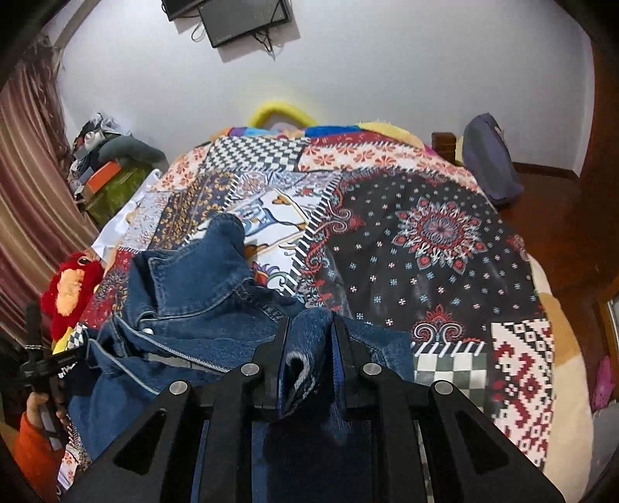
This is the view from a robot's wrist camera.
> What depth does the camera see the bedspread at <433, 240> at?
Approximately 222 mm.
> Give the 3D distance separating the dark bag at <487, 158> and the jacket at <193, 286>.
They're about 1280 mm apart.
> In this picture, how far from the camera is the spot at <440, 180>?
Approximately 284 mm.
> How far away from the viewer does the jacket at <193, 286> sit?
205 mm or so.
